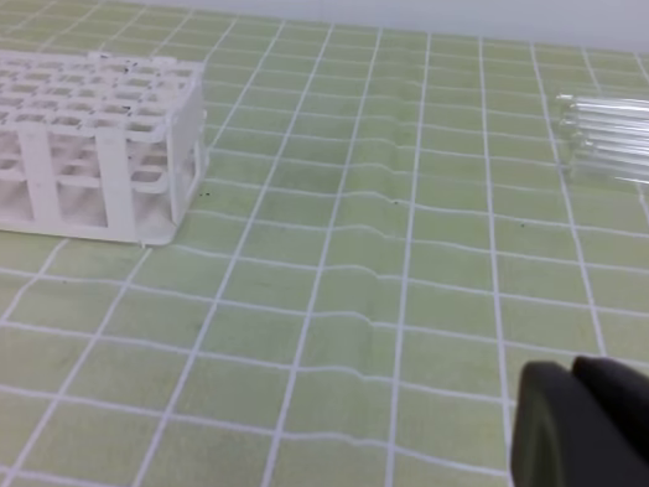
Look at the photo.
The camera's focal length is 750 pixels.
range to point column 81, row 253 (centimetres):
40.4
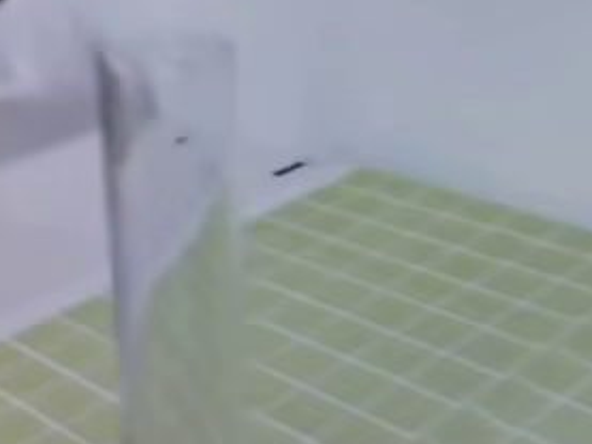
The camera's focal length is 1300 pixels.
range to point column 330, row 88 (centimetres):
112.6
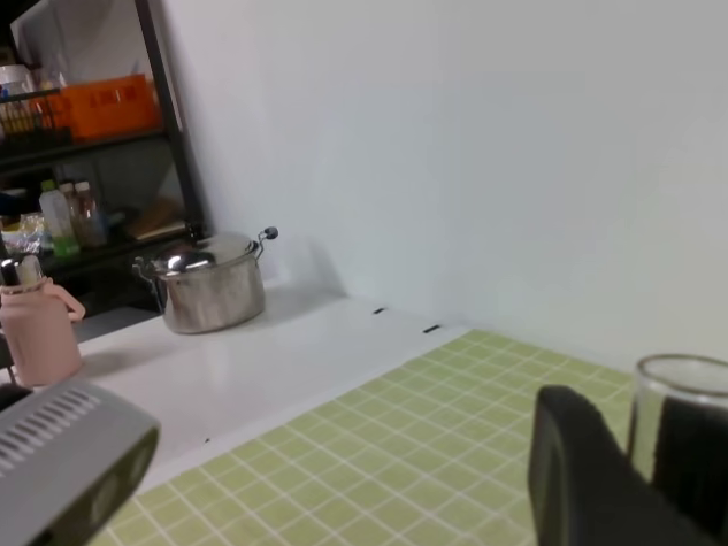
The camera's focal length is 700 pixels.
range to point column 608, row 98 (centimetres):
79.2
